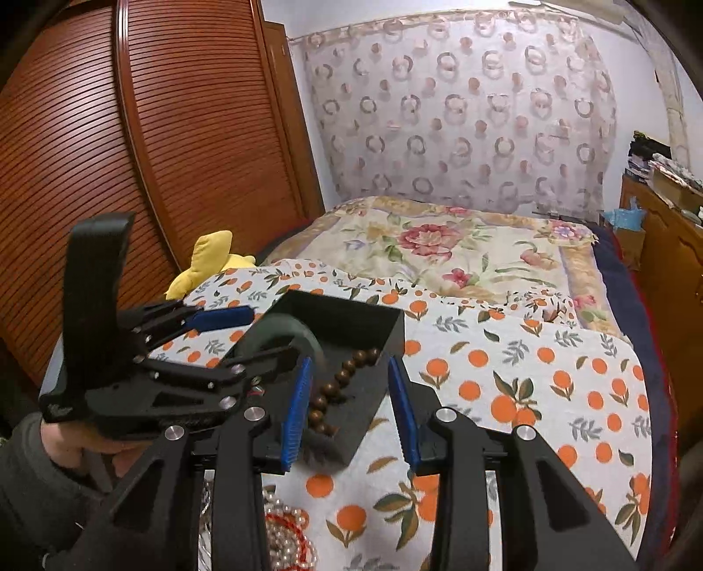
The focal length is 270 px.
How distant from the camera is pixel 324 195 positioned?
2.257 metres

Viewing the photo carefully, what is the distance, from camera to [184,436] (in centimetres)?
6.2

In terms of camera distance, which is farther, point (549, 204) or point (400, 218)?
point (549, 204)

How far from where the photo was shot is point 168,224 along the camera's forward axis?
0.734m

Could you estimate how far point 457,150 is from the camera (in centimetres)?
162.2

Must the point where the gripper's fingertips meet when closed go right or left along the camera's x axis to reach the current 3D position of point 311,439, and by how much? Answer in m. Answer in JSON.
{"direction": "left", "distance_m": 0.027}

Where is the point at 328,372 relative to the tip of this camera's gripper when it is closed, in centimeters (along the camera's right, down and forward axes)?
(-2.2, 3.7, 12.5)

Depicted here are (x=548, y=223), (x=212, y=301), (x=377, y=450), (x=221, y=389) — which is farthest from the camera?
(x=548, y=223)

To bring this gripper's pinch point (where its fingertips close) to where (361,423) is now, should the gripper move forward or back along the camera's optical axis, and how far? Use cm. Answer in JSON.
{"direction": "forward", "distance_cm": 5.6}

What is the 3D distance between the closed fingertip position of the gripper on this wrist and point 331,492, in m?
0.116

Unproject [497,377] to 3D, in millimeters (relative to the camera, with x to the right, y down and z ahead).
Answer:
(135, 75, 214)

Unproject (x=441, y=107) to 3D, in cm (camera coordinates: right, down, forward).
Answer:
(63.8, -131.5, 147.4)

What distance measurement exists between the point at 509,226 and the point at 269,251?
3.486 ft

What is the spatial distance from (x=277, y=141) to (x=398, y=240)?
0.747 metres

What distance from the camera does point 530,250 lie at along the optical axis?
865 mm

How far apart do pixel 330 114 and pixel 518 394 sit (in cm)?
229.0

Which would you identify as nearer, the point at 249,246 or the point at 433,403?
the point at 433,403

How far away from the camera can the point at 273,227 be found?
1.203 m

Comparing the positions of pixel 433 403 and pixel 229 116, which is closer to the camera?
pixel 433 403

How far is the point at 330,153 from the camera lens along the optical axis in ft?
6.802

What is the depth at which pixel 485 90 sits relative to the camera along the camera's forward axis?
1243 millimetres

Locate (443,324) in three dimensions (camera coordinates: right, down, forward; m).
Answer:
(0.103, 0.031, 0.283)

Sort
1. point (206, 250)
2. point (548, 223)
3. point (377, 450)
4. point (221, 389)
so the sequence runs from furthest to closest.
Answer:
point (548, 223)
point (206, 250)
point (377, 450)
point (221, 389)

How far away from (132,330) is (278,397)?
129mm

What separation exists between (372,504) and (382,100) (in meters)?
2.179

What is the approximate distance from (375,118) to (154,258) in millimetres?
1788

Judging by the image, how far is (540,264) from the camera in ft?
2.554
